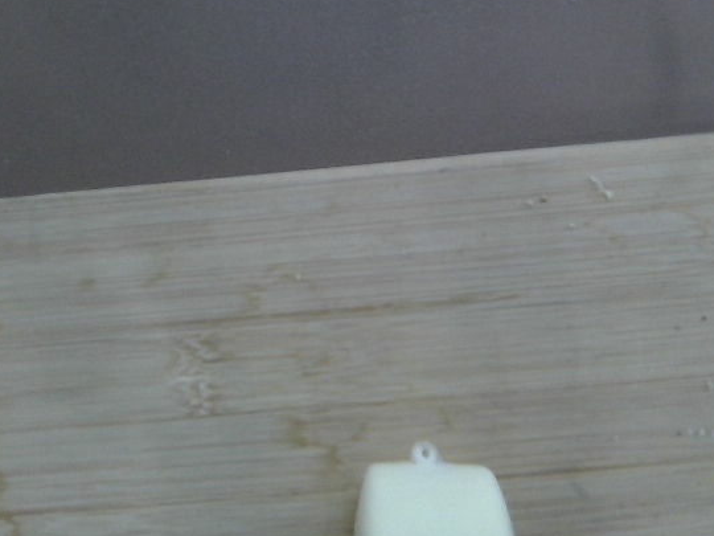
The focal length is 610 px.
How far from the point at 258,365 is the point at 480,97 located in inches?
3.93

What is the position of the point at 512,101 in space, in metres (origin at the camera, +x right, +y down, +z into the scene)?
(0.046, -0.049, 0.178)

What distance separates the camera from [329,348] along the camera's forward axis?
0.16m

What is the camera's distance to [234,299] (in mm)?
164

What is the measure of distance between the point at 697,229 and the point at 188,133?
14.4cm

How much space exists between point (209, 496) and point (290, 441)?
0.03 m

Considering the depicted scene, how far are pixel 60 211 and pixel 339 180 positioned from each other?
7.6cm

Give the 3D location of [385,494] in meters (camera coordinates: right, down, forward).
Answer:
(0.007, 0.054, 0.146)

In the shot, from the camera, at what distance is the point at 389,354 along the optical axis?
6.46 inches

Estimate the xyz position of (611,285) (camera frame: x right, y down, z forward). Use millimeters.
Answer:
(68, 5, 163)

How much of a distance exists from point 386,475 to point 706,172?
0.12 m

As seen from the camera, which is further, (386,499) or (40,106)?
(40,106)

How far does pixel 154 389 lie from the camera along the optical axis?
0.17 m

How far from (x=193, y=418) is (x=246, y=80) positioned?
98mm

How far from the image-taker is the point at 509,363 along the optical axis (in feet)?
0.54

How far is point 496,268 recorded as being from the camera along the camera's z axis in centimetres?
16.3

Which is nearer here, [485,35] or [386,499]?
[386,499]

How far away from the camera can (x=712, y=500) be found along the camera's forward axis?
0.16 meters

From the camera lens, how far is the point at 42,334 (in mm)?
165

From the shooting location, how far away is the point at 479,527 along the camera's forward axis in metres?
0.14
